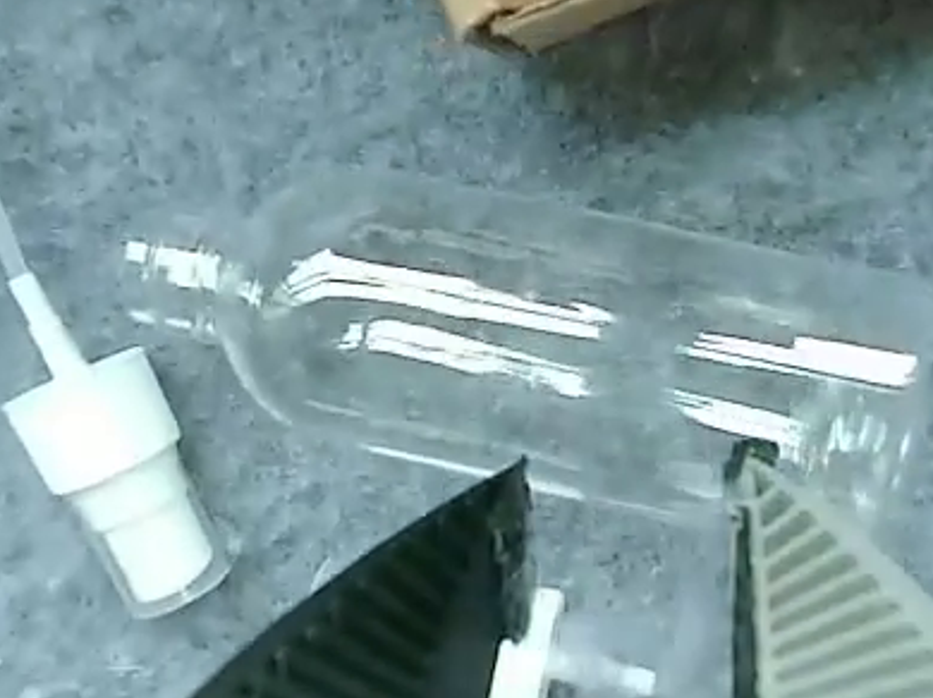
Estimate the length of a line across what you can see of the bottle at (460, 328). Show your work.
Physical span ~ 13.3 cm
Endpoints: (125, 258), (918, 424)
Apparent span = sqrt((918 - 125)**2 + (424 - 258)**2) = 810 px
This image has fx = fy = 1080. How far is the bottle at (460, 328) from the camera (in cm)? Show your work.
Distance from the camera = focal length * physical span / apparent span = 1080 * 13.3 / 810 = 17.7 cm
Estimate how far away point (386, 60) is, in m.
0.17
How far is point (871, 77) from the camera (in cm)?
16.2
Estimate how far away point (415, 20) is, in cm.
16.7
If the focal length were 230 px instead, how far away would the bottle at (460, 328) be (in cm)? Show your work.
Distance from the camera = focal length * physical span / apparent span = 230 * 13.3 / 810 = 3.8 cm
